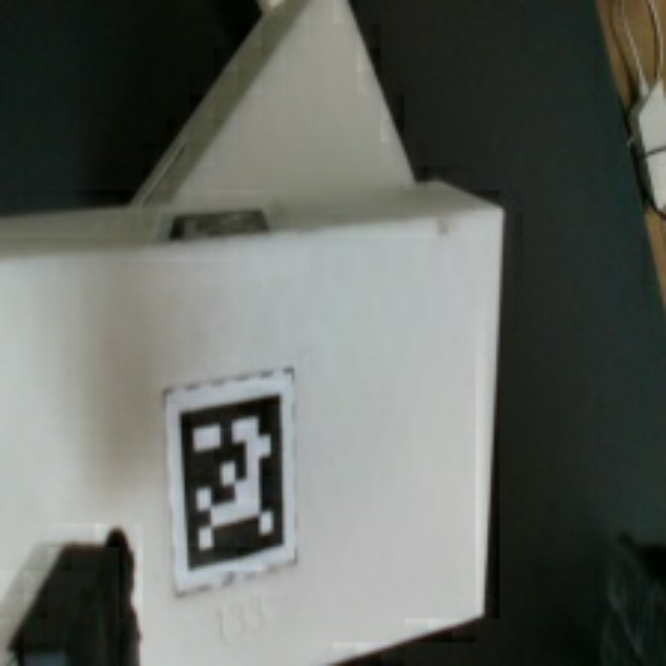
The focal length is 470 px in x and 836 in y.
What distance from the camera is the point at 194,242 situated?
0.281 ft

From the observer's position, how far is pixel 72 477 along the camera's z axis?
85 mm

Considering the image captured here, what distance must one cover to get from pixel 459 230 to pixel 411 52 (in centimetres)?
18.2

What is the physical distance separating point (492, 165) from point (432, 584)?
0.213m

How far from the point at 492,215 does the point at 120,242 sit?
0.240 feet

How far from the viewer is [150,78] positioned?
0.749 feet

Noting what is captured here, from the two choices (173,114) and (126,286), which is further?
(173,114)

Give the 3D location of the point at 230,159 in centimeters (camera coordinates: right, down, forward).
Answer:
(-2.6, -2.3, 11.3)

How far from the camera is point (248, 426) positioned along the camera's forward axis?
92 mm

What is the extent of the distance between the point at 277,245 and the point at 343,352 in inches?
0.72

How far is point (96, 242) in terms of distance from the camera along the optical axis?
3.34 inches

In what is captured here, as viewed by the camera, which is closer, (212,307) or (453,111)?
(212,307)

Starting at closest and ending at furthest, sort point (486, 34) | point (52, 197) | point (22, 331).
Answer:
point (22, 331)
point (52, 197)
point (486, 34)

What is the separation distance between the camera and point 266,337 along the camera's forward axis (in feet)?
0.297

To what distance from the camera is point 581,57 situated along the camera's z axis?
29.6cm

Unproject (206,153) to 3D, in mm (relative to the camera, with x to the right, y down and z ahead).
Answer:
(-31, -23, 112)

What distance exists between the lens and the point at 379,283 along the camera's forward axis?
0.095 metres

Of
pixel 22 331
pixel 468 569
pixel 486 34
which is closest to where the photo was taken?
pixel 22 331

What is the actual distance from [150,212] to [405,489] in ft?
0.222

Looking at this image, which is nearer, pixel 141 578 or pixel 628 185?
pixel 141 578

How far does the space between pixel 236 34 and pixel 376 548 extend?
0.182 meters

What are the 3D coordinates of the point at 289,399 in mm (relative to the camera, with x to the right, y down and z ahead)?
(-10, 8, 94)

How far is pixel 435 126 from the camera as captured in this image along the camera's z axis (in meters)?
0.274
